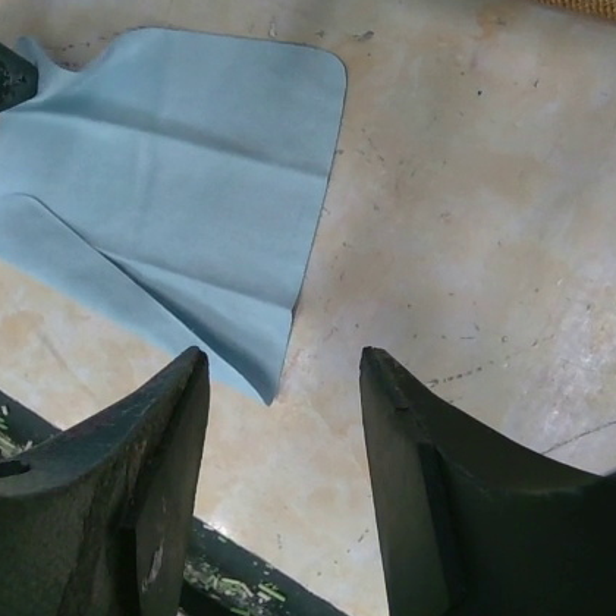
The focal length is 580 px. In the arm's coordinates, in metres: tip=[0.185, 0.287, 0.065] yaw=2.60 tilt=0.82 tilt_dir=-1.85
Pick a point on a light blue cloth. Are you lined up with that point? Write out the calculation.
Light blue cloth: at (160, 176)
Going straight down, the gripper lands at: (330, 325)
Offset right in the image ≈ -0.064 m
Offset up in the image ≈ 0.052 m
Image right, in the arm's axes = (cos(yaw), sin(yaw)) = (cos(2.60), sin(2.60)) = (-0.857, 0.516)
Image up, in the arm's axes = (-sin(yaw), cos(yaw)) = (-0.516, -0.857)
Move = offset right · image right + offset up · image up = -0.064 · (-0.857, 0.516) + 0.052 · (-0.516, -0.857) = (0.028, -0.078) m
Goal = tip + move = (0.185, 0.287) + (0.028, -0.078) = (0.213, 0.209) m
Distance to move = √(0.028² + (-0.078)²) = 0.083 m
Lined up (within 0.02 m)? 0.083 ≥ 0.02, so no
